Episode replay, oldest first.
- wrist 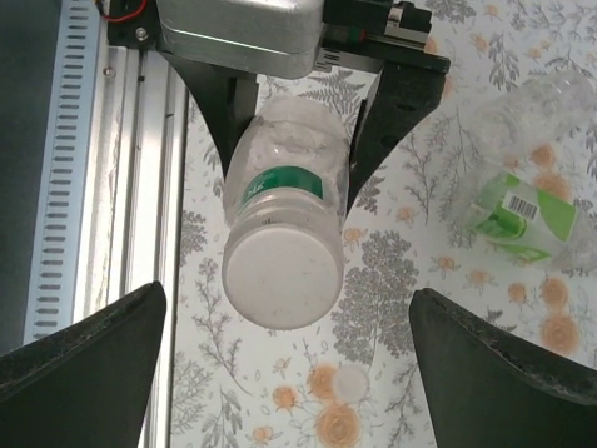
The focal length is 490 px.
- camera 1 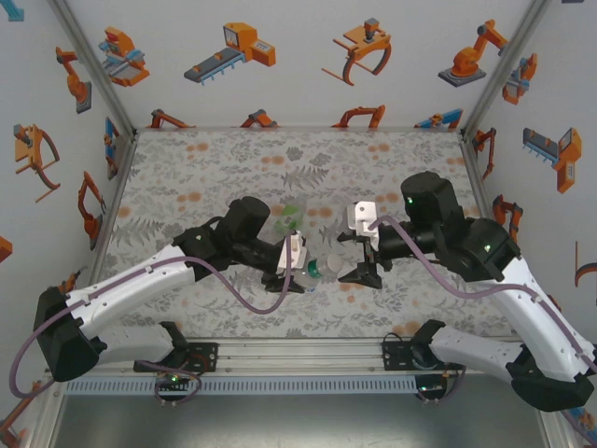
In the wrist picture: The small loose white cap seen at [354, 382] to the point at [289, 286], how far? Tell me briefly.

About 309mm, straight-line.

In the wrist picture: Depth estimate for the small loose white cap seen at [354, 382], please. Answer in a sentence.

The small loose white cap seen at [354, 382] sits about 438mm away.

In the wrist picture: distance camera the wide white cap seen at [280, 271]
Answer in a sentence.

It's about 156mm away.

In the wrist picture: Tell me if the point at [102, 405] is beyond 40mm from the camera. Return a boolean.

True

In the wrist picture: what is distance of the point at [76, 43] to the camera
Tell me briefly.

Maybe 497mm.

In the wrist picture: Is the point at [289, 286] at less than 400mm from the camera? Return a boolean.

True

